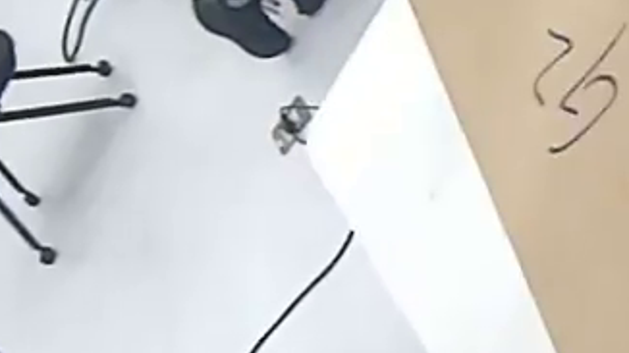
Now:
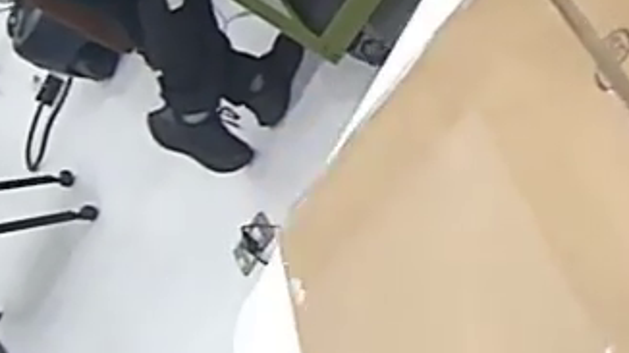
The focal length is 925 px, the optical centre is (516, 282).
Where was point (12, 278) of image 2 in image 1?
[51, 164]
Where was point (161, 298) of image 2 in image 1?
[197, 180]
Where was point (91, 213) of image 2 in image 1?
[129, 100]
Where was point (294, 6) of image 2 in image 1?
out of view
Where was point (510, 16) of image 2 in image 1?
out of view
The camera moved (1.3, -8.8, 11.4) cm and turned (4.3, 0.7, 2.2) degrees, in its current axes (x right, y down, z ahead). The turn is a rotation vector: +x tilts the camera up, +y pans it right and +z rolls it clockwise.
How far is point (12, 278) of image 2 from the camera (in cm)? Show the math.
Same point in image 1: (51, 164)
Lens distortion: small
Corrected for the turn = (51, 164) rotated by (-4.3, -0.7, -2.2) degrees = (37, 252)
Disparity in y = 252 - 278 = -26 px
Pixels from centre = 252 - 282 = -30 px
Depth = (focal length * move down - pixels from centre * move ahead) / disparity = (925 * (-8.8) - (-30) * 11.4) / (-26) = (-8140 - (-342)) / (-26) = -7798 / (-26) = 299.9 cm
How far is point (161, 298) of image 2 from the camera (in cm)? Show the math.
Same point in image 1: (197, 180)
Lens distortion: small
Corrected for the turn = (197, 180) rotated by (-4.3, -0.7, -2.2) degrees = (184, 262)
Disparity in y = 262 - 298 = -36 px
Pixels from centre = 262 - 282 = -20 px
Depth = (focal length * move down - pixels from centre * move ahead) / disparity = (925 * (-8.8) - (-20) * 11.4) / (-36) = (-8140 - (-228)) / (-36) = -7912 / (-36) = 219.8 cm
